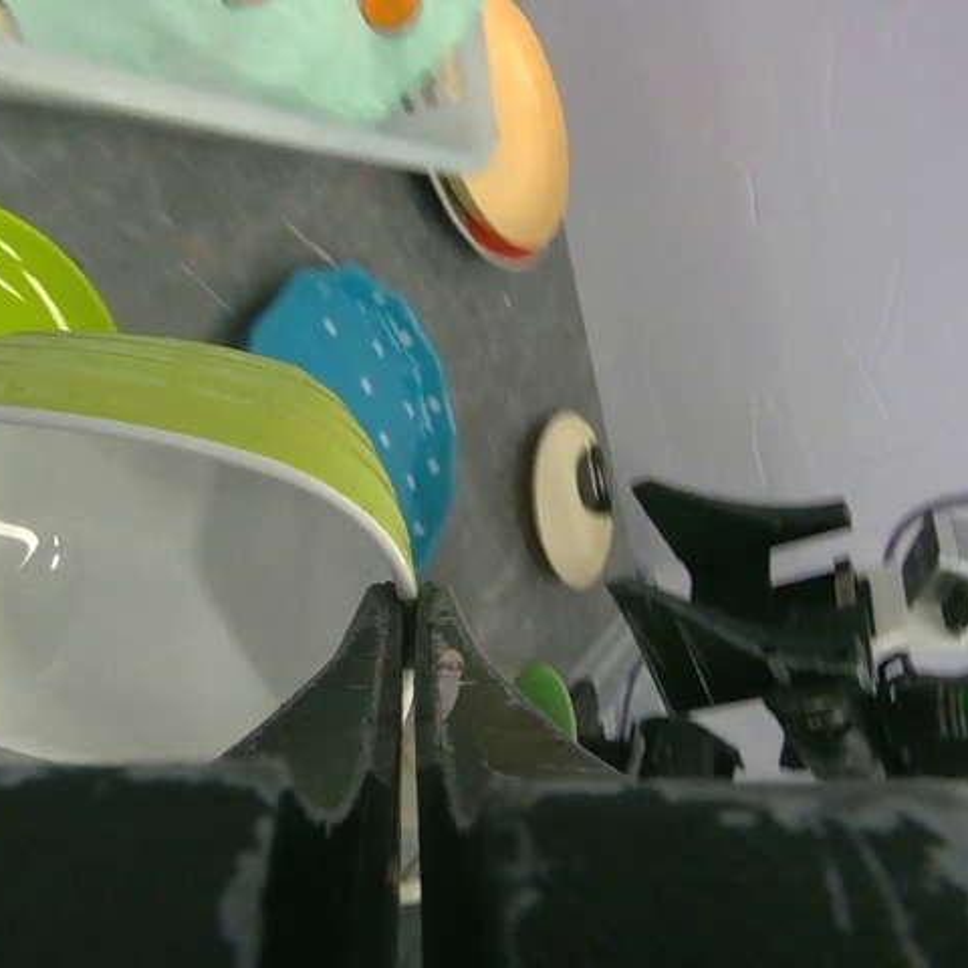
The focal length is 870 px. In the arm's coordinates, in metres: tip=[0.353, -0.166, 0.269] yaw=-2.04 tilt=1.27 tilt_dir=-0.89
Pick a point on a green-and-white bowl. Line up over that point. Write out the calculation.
Green-and-white bowl: at (77, 545)
Spot straight below the gripper: (207, 605)
Gap right in the picture ≈ -0.018 m
Gap up in the picture ≈ 0.012 m
Picture right, in the arm's axes = (cos(yaw), sin(yaw)) = (cos(-2.04), sin(-2.04)) = (-0.452, -0.892)
Picture up, in the arm's axes = (-sin(yaw), cos(yaw)) = (0.892, -0.452)
Move = gap right · picture right + gap up · picture up = -0.018 · (-0.452, -0.892) + 0.012 · (0.892, -0.452) = (0.019, 0.011) m
Goal = tip + move = (0.353, -0.166) + (0.019, 0.011) = (0.372, -0.155) m
Distance to move = √(0.019² + 0.011²) = 0.022 m
Lined up before the move (within 0.02 m)? 0.022 ≥ 0.02, so no
